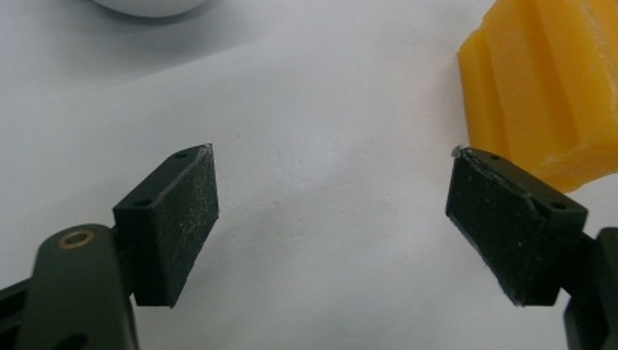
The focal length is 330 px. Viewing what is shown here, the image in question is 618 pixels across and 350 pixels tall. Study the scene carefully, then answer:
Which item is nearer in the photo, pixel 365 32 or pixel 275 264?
pixel 275 264

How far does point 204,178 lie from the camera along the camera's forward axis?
0.321 feet

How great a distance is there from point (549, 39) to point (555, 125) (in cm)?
3.9

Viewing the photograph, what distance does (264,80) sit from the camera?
0.556 feet

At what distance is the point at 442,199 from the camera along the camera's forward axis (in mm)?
157

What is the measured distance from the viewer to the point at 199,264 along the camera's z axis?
12.6 centimetres

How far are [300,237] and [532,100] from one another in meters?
0.115

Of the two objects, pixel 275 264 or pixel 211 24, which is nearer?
pixel 275 264

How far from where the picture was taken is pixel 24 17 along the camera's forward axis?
16.1cm

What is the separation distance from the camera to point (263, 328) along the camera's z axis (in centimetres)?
11.9

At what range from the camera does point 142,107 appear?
0.492ft

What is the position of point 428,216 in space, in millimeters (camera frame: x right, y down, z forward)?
(56, 19, 151)

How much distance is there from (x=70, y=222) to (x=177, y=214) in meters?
0.073

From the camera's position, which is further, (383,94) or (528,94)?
(383,94)

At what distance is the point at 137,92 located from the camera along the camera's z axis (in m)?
0.153

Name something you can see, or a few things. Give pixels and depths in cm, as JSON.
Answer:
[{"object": "block", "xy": [546, 83], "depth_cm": 13.2}]

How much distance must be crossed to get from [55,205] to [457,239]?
0.552 feet

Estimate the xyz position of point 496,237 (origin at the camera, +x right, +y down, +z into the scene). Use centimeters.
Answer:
(4.9, 1.6, 8.4)
